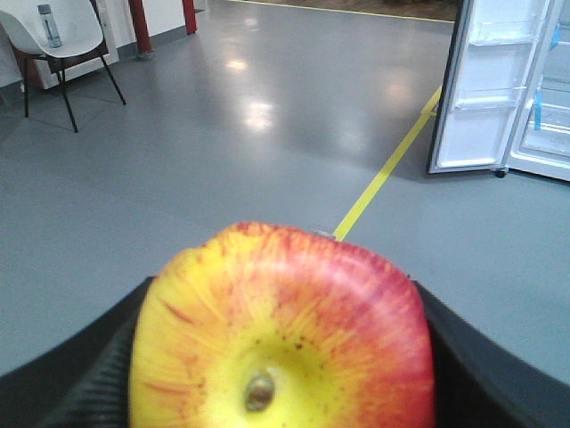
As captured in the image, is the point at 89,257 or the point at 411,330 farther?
the point at 89,257

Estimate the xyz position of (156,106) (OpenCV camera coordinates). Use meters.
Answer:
(-0.875, -0.638, 3.038)

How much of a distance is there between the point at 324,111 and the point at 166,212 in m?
1.369

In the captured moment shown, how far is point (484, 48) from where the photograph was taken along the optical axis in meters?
1.806

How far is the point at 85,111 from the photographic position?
299.0 cm

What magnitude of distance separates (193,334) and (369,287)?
0.036 metres

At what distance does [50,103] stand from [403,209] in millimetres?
2531

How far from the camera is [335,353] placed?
8.8cm

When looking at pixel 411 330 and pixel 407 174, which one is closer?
pixel 411 330

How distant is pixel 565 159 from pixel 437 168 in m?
0.610

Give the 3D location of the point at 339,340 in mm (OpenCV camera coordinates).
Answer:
(11, 28, 88)

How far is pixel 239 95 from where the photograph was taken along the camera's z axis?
10.406ft

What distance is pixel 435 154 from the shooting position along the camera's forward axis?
6.856ft

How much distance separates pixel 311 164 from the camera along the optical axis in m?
2.353

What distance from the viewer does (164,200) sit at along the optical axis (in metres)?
2.112

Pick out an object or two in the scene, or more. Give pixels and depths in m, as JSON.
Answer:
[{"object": "apple", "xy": [294, 294], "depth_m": 0.089}]

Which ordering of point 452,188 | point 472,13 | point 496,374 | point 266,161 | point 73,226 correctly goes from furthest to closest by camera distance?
1. point 266,161
2. point 452,188
3. point 73,226
4. point 472,13
5. point 496,374

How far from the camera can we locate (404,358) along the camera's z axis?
0.287ft
